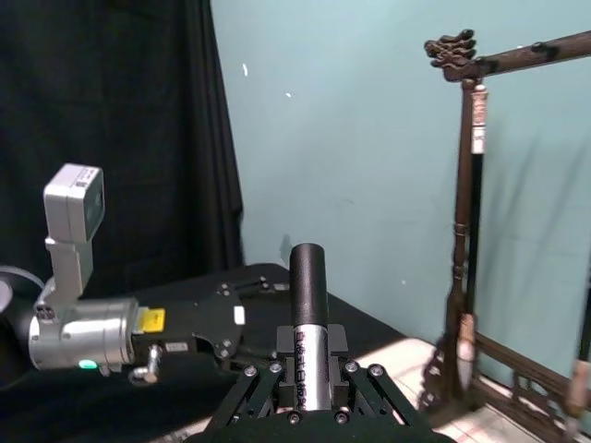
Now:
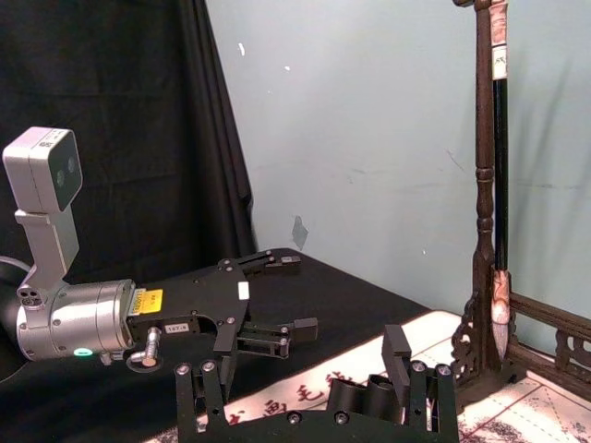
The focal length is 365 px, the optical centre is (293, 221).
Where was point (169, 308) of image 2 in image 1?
[171, 328]
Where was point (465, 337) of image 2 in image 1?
[435, 369]
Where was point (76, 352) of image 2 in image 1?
[81, 364]
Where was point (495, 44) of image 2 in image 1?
[475, 124]
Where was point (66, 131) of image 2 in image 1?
[97, 170]
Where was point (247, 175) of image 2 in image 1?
[239, 189]
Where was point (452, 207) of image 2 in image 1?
[431, 244]
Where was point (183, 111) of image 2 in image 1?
[182, 122]
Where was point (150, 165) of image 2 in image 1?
[146, 173]
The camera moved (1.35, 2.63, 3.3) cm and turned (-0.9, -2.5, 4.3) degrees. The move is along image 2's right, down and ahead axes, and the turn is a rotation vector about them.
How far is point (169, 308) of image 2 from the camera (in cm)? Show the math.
Match in image 1: (171, 328)
Lens distortion: small
With the camera's turn undone = (171, 328) rotated by (0.9, 2.5, -4.3) degrees = (197, 329)
Disparity in x = 197 - 169 = 28 px
Pixels from centre = 197 - 293 = -96 px
Depth = (focal length * move right - pixels from centre * move ahead) / disparity = (365 * 1.35 - (-96) * 3.3) / 28 = (492.75 - (-316.8)) / 28 = 809.55 / 28 = 28.9 cm
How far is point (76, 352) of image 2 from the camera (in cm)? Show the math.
Match in image 1: (81, 364)
Lens distortion: small
With the camera's turn undone = (81, 364) rotated by (0.9, 2.5, -4.3) degrees = (114, 369)
Disparity in x = 114 - 76 = 38 px
Pixels from centre = 114 - 293 = -179 px
Depth = (focal length * move right - pixels from centre * move ahead) / disparity = (365 * 1.35 - (-179) * 3.3) / 38 = (492.75 - (-590.7)) / 38 = 1083.45 / 38 = 28.5 cm
